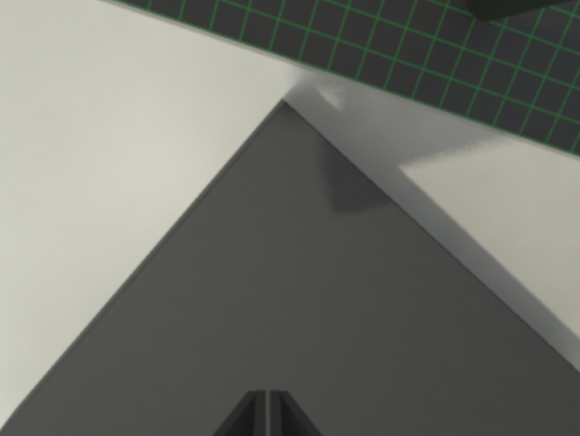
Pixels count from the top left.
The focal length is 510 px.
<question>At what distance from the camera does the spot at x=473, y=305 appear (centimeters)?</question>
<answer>Around 22.3 centimeters.</answer>
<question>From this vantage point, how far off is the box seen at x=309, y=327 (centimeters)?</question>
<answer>The box seen at x=309, y=327 sits about 22.1 centimeters away.</answer>
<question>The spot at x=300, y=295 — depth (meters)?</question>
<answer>The depth is 0.217 meters.</answer>
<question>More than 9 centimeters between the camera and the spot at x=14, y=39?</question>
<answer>Yes</answer>
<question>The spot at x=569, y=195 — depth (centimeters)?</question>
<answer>About 25.2 centimeters from the camera.</answer>
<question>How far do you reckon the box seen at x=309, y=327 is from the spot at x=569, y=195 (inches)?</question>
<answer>Estimated: 5.7 inches.</answer>
